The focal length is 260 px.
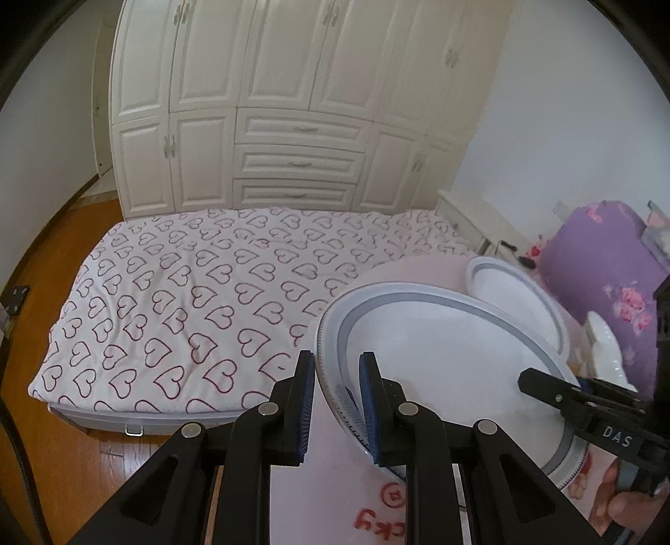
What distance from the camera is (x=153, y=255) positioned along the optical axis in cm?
80.7

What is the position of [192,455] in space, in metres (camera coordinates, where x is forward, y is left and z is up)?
(0.046, 0.034, -0.038)

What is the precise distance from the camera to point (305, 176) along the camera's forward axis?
140.7 centimetres

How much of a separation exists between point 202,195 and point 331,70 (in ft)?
3.279

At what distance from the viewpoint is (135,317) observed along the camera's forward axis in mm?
619

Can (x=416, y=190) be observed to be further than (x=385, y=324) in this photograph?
Yes

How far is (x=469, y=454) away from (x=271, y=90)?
4.860ft

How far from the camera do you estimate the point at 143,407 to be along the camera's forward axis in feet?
1.541

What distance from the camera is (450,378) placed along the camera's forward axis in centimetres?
13.8

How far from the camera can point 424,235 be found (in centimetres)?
118.3

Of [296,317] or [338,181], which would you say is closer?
[296,317]

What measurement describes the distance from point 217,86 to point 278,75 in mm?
315

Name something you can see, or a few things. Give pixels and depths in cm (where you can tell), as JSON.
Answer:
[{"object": "plate", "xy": [440, 360], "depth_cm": 14.6}, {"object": "heart-print cover", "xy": [188, 293], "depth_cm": 73.0}, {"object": "purple cushion", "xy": [603, 268]}]

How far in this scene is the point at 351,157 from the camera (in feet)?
4.571

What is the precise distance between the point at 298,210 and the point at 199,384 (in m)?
0.887

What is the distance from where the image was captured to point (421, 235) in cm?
118.4

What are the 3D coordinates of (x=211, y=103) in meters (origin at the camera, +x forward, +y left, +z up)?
(0.965, 0.633, 0.959)

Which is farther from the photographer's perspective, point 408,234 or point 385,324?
point 408,234
